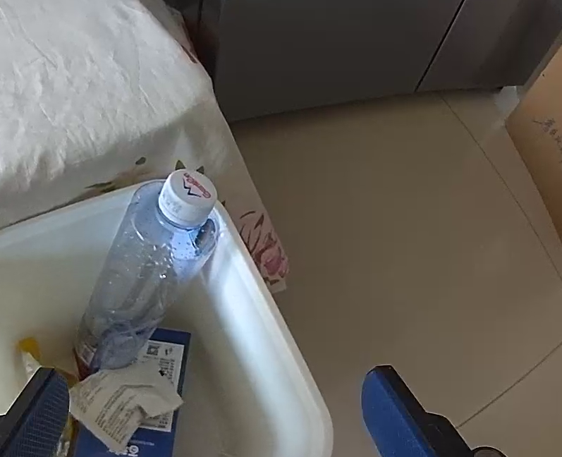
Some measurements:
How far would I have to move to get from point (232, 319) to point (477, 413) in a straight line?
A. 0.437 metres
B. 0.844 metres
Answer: A
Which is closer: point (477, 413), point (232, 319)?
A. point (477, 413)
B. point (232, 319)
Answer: B
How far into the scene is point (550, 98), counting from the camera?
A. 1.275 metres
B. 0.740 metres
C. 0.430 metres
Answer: B
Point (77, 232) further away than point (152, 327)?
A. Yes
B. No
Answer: B
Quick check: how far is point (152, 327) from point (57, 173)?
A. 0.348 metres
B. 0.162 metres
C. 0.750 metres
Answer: B
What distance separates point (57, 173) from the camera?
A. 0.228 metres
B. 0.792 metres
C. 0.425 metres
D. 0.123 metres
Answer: A
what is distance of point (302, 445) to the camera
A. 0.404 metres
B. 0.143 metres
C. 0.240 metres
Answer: C
